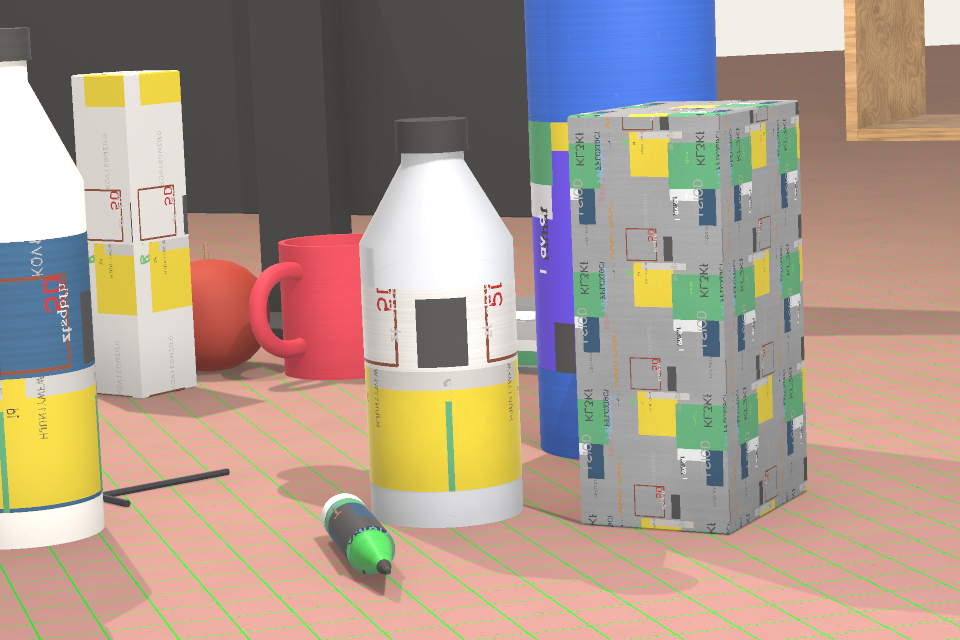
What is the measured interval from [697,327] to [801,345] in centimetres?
8.8

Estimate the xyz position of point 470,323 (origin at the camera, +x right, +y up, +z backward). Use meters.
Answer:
(-0.004, -0.001, -1.034)

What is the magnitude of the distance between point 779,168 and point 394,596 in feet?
0.82

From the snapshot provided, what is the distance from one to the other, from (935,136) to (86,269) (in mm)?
2166

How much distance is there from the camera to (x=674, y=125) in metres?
0.99

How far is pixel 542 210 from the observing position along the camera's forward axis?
3.856ft

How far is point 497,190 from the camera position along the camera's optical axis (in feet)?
5.26

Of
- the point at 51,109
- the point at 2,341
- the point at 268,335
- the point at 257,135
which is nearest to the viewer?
the point at 2,341

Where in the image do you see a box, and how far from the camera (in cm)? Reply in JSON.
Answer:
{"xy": [688, 313], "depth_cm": 100.3}

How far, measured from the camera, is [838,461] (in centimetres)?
114.8

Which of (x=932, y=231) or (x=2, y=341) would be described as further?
(x=932, y=231)

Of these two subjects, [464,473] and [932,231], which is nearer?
[464,473]

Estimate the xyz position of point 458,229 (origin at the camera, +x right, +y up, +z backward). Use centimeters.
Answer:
(-0.9, 3.7, -103.2)

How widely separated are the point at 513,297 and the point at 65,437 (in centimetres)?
19.2

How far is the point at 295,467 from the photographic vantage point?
1.19 m

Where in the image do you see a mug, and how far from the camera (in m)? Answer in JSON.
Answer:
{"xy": [314, 307], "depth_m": 1.434}

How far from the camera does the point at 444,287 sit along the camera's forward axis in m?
1.03

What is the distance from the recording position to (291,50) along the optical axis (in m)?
1.63

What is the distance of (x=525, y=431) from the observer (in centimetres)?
125.3
